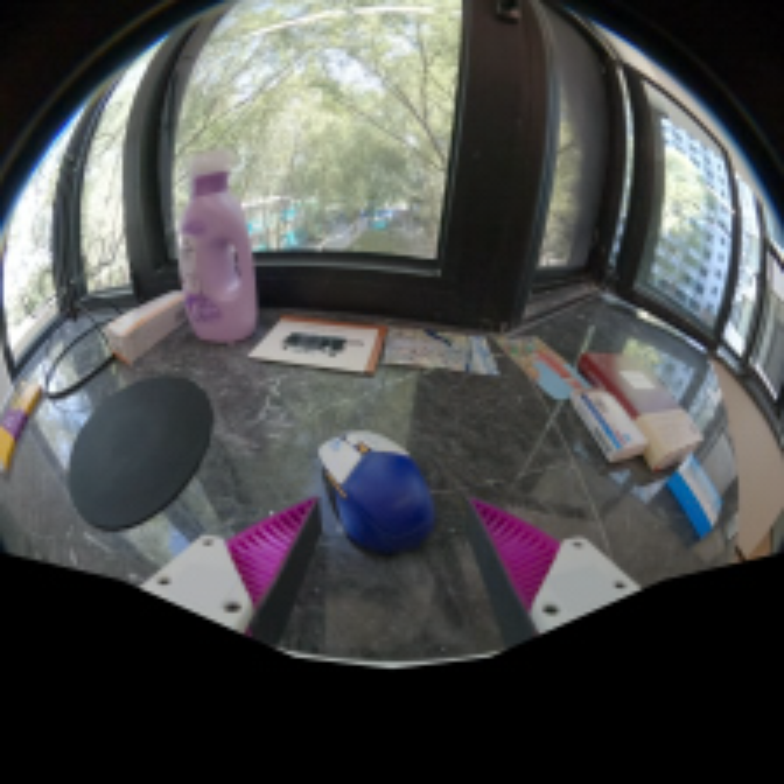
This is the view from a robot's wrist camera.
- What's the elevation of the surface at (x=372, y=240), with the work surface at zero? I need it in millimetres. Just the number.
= 115
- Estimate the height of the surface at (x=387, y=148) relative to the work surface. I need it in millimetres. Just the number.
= 269
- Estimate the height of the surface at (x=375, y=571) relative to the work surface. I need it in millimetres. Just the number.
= 0
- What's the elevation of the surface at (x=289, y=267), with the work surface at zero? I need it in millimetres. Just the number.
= 78
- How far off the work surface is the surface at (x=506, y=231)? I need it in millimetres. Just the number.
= 167
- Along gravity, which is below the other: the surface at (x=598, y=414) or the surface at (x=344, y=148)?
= surface at (x=598, y=414)
